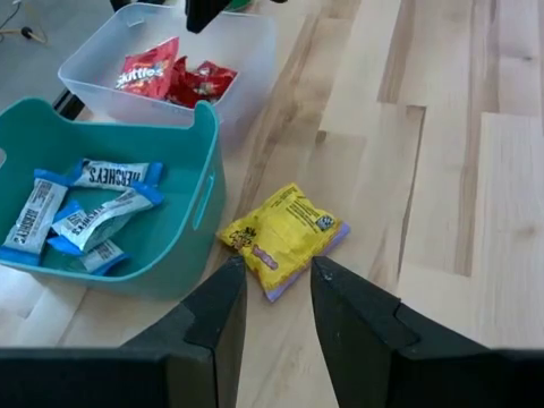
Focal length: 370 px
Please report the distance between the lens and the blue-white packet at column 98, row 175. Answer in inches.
13.1
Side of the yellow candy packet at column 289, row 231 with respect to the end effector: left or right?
right
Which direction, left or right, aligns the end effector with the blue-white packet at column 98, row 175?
left
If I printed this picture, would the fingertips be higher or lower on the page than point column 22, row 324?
higher
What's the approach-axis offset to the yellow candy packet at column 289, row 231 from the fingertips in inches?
5.7
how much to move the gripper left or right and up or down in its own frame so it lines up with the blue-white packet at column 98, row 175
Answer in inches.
5.7 left / 1.2 down
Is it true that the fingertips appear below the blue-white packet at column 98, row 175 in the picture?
yes
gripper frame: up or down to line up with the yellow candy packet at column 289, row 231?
down
